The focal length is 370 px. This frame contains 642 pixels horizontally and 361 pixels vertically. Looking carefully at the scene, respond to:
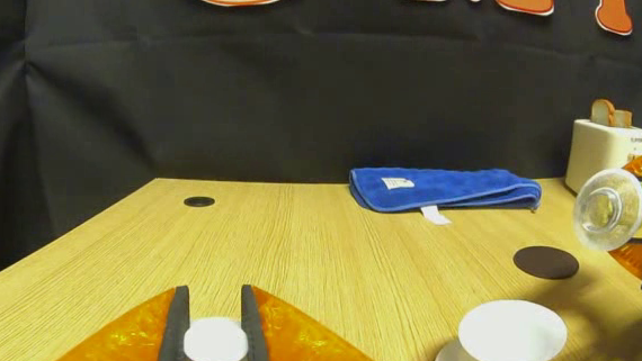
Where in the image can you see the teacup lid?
[215, 344]

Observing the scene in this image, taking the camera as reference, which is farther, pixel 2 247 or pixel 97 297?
pixel 2 247

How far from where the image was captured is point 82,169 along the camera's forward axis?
64.2cm

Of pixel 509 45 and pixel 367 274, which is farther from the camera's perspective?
pixel 509 45

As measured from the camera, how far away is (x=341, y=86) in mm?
669

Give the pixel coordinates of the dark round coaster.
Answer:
(545, 262)

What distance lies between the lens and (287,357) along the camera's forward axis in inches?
4.01

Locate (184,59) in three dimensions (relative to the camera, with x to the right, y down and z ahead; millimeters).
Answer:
(-257, -268, 622)

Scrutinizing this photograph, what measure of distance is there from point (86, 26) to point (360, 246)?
2.218 feet

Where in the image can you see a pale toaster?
[603, 150]

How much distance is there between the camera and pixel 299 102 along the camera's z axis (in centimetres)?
68.1

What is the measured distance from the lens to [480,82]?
0.65 metres

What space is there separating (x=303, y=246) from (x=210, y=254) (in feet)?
0.41

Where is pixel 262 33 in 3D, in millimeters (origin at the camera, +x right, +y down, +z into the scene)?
(-97, -312, 616)

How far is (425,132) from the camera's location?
0.70 meters

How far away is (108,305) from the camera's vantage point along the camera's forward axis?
28.3 cm

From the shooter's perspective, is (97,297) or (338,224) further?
(338,224)

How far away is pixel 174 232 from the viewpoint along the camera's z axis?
19.12 inches

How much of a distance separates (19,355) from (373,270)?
1.241 ft

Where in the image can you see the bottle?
(612, 209)

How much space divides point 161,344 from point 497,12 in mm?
774

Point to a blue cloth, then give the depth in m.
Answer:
(446,189), 0.654 m
